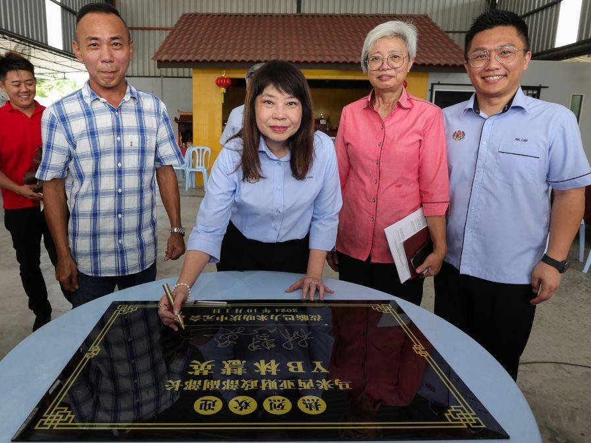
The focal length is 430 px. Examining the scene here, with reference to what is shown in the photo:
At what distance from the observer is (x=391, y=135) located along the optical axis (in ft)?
5.63

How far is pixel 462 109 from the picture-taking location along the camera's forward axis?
1679 millimetres

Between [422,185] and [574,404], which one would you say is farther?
[574,404]

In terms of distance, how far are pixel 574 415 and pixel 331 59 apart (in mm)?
7382

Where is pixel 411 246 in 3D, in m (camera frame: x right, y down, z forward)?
(0.43, 0.09, 1.62)

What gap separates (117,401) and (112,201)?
0.99m

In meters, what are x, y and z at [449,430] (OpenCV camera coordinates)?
(0.29, 0.39, 0.82)

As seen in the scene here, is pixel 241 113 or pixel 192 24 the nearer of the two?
pixel 241 113

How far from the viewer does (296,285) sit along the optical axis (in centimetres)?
146

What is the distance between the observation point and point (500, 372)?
1.02 metres

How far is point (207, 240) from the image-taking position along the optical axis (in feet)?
4.71

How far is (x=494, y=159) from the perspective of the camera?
1.55 metres

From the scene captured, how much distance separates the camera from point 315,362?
103cm

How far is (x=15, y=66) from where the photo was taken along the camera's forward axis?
2377 mm

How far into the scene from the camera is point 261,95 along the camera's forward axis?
54.4 inches

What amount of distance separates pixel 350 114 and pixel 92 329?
1.27m

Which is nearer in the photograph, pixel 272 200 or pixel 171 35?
pixel 272 200

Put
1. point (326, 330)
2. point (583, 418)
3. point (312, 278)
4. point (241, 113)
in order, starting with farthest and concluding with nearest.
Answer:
point (241, 113) → point (583, 418) → point (312, 278) → point (326, 330)

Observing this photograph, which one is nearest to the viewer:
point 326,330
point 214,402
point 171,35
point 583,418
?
point 214,402

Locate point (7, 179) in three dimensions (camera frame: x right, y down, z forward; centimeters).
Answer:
(-162, -24, 240)

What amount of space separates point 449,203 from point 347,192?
0.42 metres

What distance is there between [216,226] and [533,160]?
3.60 ft

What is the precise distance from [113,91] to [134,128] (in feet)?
0.51
